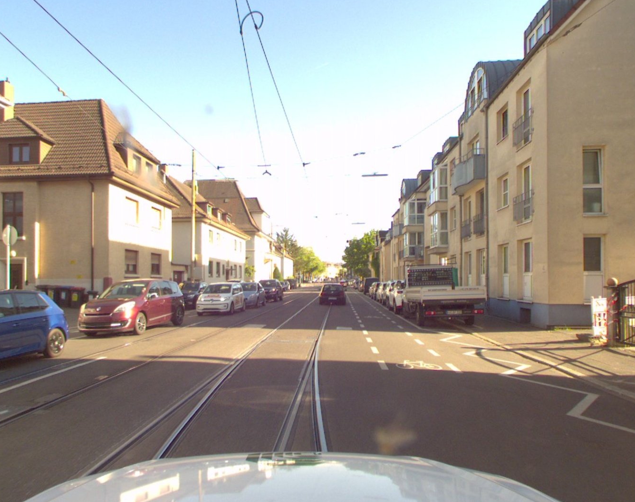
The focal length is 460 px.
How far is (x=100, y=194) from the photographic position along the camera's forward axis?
23.2 meters

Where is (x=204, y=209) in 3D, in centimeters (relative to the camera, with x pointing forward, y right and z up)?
(4438, -1122, 393)

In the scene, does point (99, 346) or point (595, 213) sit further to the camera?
point (595, 213)

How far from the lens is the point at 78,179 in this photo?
75.4 ft

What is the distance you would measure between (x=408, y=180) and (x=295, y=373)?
42493 mm

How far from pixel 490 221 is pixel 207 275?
26.7 metres

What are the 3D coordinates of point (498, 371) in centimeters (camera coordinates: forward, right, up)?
(829, 313, -211)

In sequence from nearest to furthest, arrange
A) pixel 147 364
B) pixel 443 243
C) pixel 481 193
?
pixel 147 364
pixel 481 193
pixel 443 243

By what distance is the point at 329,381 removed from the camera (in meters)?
6.96

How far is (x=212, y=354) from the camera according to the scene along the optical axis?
9289 millimetres

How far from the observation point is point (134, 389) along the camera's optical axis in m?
6.14

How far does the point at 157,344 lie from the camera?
10389mm

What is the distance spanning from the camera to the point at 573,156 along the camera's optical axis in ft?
50.2

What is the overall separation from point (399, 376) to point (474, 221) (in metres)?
17.1

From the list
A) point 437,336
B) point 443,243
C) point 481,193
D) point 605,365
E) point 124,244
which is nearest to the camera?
point 605,365

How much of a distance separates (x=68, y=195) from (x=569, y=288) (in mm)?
22792

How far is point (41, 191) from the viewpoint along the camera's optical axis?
23.3 m

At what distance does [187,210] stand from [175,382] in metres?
35.5

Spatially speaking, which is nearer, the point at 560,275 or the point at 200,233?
the point at 560,275

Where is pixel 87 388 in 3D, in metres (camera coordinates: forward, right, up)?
(6.18, -3.29, -1.92)

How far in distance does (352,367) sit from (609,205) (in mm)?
11420

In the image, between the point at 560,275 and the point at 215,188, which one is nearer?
the point at 560,275

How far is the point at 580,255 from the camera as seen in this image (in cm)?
1514
